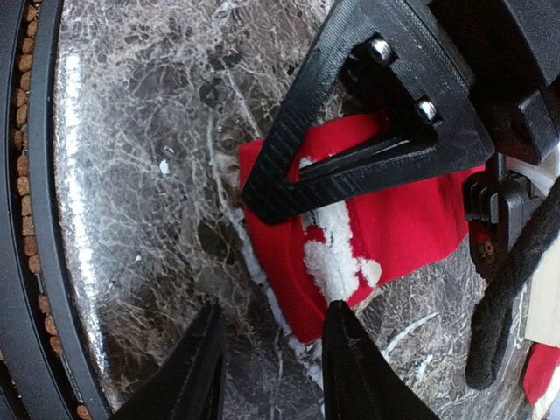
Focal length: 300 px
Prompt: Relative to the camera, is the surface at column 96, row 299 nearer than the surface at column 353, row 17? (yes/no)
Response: no

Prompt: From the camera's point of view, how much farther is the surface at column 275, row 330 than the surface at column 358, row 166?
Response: 3 centimeters

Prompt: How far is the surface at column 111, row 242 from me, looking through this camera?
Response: 10 centimeters

